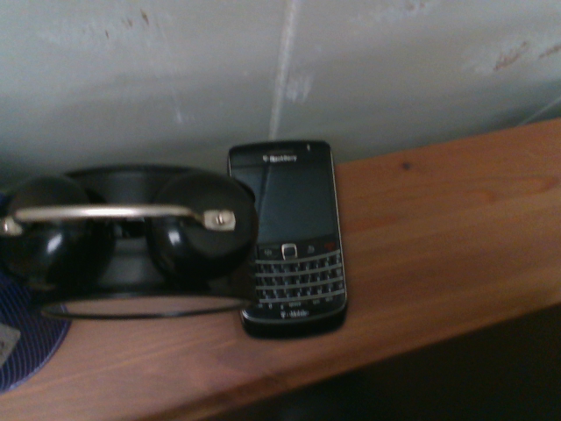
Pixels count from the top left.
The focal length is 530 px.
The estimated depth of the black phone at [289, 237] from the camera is 12.4 inches.
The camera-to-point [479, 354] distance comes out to 12.5 inches.
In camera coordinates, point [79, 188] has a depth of 8.1 inches.
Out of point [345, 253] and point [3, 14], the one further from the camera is point [345, 253].
